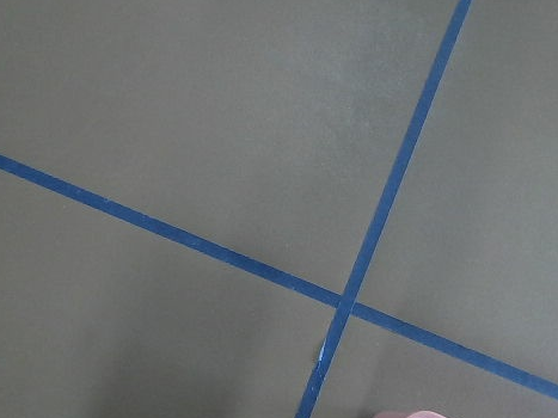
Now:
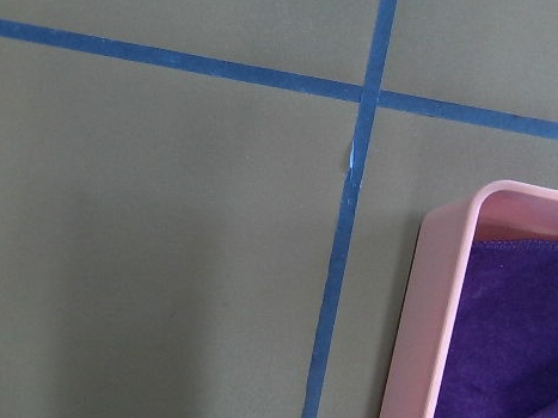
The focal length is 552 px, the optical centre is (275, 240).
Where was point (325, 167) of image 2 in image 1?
[298, 355]
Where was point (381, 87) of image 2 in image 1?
[356, 300]
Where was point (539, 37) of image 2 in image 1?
[489, 287]
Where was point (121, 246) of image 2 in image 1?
[111, 386]
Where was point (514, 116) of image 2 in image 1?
[461, 346]
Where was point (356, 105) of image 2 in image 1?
[333, 310]
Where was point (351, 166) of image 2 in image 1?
[320, 359]
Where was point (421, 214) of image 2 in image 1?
[371, 413]
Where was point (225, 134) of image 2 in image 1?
[222, 310]
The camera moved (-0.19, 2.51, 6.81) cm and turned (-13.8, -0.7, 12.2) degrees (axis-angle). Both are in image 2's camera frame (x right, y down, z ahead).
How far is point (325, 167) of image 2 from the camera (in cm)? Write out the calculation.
Same point in image 1: (298, 355)
Lens distortion: small
Corrected for the turn = (298, 355) rotated by (13.8, 0.7, -12.2) degrees = (314, 213)
Shift in y = 213 - 167 = 46 px
Pixels from centre = 213 - 240 = -27 px
Depth = (focal length * move down - pixels from centre * move ahead) / shift = (552 * 2.51 - (-27) * 6.81) / 46 = (1385.52 - (-183.87)) / 46 = 1569.39 / 46 = 34.1 cm
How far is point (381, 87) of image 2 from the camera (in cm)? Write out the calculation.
Same point in image 1: (356, 300)
Lens distortion: small
Corrected for the turn = (356, 300) rotated by (13.8, 0.7, -12.2) degrees = (360, 148)
Shift in y = 148 - 87 = 61 px
Pixels from centre = 148 - 240 = -92 px
Depth = (focal length * move down - pixels from centre * move ahead) / shift = (552 * 2.51 - (-92) * 6.81) / 61 = (1385.52 - (-626.52)) / 61 = 2012.04 / 61 = 33.0 cm
